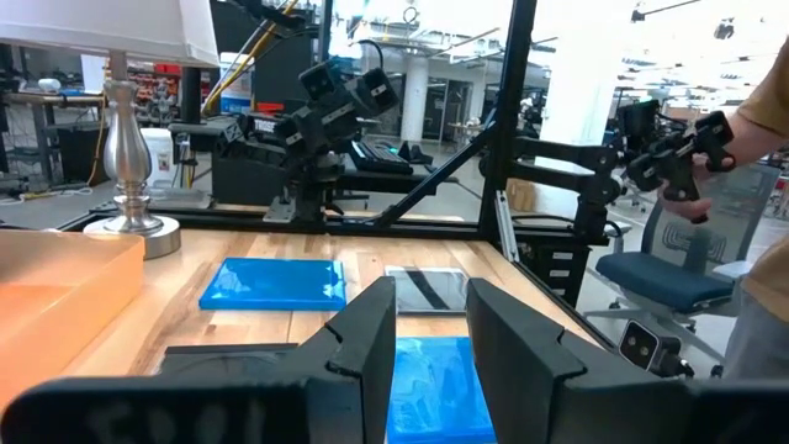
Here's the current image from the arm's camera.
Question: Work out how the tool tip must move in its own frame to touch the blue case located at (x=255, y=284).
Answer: left by 18.2 cm; down by 17.5 cm; forward by 32.8 cm

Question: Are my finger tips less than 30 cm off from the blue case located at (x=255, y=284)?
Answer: nope

